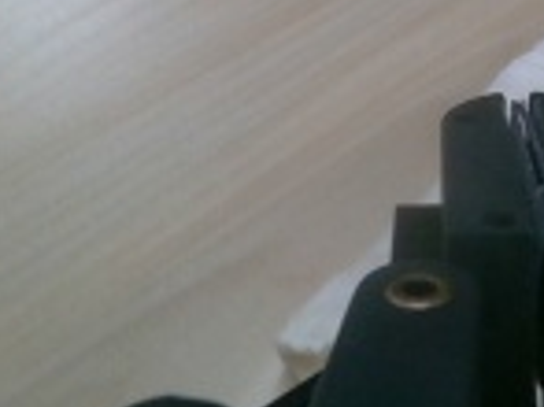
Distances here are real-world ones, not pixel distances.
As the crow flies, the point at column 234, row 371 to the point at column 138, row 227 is 2.0 inches.
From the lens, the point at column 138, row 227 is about 9.0 inches away.
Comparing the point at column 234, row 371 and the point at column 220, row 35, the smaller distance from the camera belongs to the point at column 234, row 371.
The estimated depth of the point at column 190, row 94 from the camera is 10.1 inches.
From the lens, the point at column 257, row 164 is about 9.4 inches away.
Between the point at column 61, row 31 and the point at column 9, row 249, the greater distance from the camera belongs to the point at column 61, row 31.
